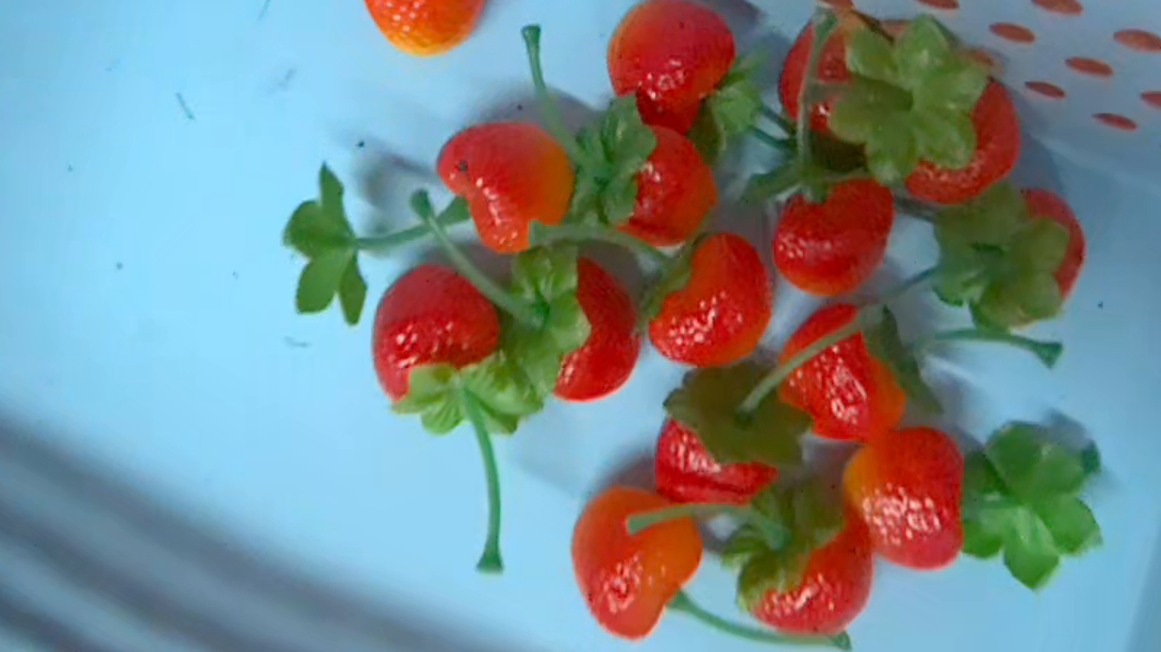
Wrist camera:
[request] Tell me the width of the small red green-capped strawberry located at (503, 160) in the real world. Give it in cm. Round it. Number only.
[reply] 2
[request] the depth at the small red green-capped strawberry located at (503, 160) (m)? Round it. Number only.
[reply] 0.19
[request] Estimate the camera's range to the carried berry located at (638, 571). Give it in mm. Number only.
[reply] 183
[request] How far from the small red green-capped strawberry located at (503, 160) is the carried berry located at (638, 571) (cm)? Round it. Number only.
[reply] 8
